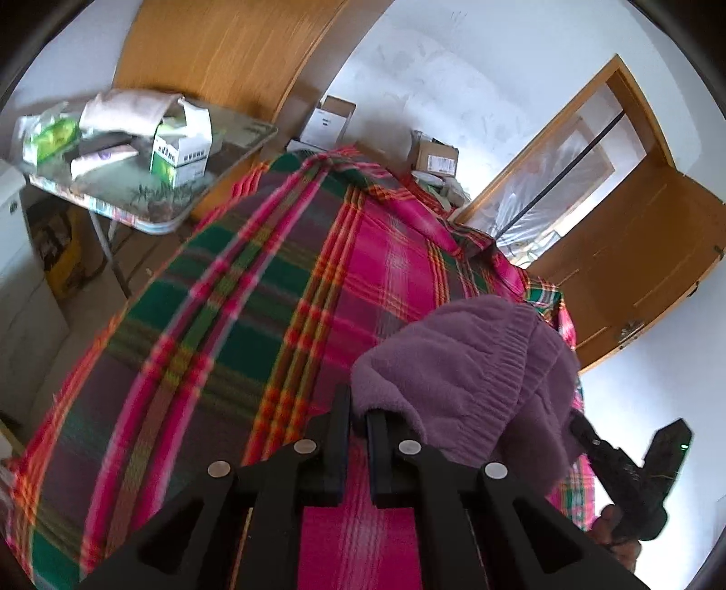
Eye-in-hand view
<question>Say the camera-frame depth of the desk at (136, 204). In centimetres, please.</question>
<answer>approximately 31.7 cm</answer>
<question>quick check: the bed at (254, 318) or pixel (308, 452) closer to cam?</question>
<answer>pixel (308, 452)</answer>
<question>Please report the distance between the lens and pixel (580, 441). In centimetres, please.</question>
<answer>approximately 20.2 cm</answer>
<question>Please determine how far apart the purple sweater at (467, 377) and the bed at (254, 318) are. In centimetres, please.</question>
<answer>approximately 15.3 cm</answer>
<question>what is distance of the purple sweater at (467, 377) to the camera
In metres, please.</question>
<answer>approximately 0.152 m</answer>
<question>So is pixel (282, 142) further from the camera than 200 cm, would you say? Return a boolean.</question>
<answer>false</answer>
